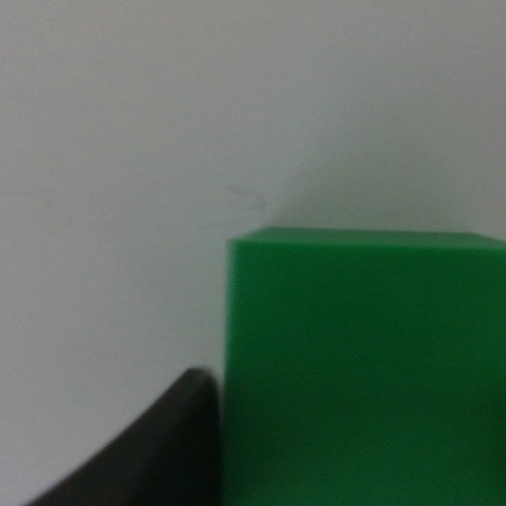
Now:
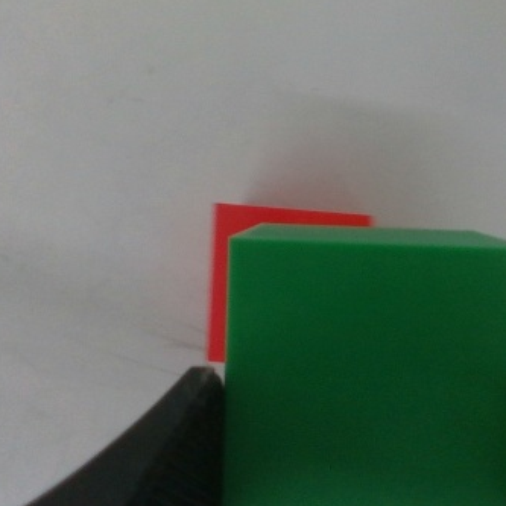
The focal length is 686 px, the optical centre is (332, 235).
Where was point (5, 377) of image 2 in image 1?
out of view
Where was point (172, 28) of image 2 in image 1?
out of view
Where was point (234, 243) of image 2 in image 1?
moved
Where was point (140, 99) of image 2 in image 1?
out of view
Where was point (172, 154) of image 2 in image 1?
out of view
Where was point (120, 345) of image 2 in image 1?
out of view
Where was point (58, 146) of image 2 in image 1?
out of view
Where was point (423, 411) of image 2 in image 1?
moved
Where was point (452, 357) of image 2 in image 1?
moved
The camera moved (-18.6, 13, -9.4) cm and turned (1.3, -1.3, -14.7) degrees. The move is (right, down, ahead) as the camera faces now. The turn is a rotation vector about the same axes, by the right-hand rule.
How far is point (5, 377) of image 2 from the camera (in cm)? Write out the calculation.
Same point in image 1: out of view, so can't triangulate
Estimated depth ≈ 27.2 cm
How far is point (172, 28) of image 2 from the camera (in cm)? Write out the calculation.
Same point in image 1: out of view, so can't triangulate
Estimated depth ≈ 26.6 cm
